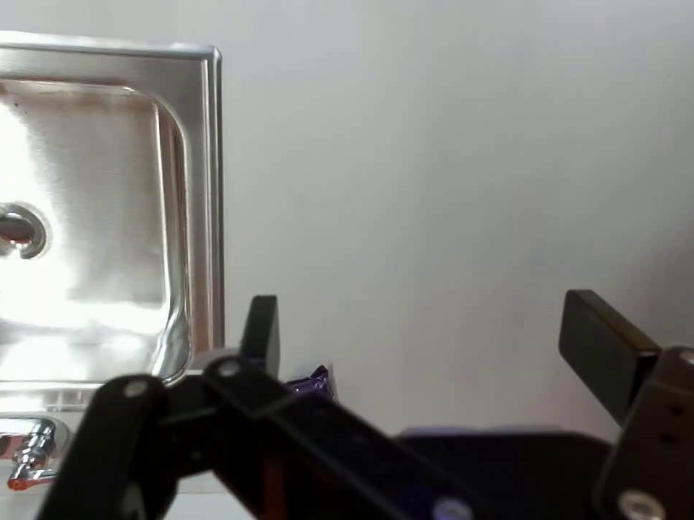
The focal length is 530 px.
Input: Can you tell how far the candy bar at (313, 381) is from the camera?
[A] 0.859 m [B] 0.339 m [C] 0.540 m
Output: C
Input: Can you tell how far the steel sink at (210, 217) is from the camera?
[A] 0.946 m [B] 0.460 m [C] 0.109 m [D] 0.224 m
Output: B
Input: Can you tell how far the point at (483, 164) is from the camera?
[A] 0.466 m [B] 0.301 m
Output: A
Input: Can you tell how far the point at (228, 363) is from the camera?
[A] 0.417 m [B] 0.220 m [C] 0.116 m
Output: C
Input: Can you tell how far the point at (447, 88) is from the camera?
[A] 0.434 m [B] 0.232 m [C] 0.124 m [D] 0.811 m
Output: A
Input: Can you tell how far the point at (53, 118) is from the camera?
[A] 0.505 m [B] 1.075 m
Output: A
